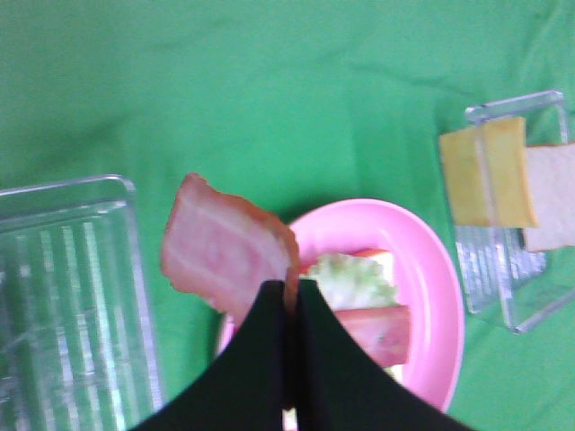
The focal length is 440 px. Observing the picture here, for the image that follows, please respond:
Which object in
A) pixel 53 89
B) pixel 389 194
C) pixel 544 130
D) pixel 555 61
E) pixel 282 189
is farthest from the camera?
pixel 555 61

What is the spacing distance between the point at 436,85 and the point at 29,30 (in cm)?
32.5

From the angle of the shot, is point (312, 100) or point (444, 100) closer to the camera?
point (312, 100)

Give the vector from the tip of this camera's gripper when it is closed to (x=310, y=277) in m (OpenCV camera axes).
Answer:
(0.017, 0.023, 0.177)

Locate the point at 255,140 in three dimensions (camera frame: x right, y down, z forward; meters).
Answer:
(-0.021, -0.039, 0.312)

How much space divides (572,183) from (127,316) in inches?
15.55

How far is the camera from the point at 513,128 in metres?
0.334

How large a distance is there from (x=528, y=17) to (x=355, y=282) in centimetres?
38.4

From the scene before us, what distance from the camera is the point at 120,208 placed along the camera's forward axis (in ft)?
0.860

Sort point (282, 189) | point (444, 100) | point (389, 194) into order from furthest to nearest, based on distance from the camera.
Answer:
1. point (444, 100)
2. point (389, 194)
3. point (282, 189)

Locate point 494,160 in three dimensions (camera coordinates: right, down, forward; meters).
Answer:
(0.165, -0.028, 0.354)

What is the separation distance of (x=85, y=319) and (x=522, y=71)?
18.85 inches

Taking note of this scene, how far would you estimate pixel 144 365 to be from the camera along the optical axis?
262 millimetres

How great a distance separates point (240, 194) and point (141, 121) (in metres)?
0.078

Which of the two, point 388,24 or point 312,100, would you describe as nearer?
point 312,100

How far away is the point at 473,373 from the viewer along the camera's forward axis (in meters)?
0.411

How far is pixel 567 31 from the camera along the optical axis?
1.754 ft

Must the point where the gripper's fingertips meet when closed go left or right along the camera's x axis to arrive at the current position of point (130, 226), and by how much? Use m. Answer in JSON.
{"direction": "left", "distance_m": 0.092}

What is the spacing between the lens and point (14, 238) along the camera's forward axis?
234 mm

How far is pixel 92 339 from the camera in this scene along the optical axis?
250mm

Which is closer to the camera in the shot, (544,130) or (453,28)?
(453,28)

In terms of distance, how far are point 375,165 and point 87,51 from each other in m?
0.226

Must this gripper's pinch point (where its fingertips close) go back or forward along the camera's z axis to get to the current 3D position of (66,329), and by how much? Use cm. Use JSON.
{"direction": "forward", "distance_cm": 12.3}

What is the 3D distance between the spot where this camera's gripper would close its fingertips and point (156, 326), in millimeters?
173

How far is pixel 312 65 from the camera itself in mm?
341

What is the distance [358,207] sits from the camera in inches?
12.65

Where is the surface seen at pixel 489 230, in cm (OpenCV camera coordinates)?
(17.1, 2.9, 37.6)
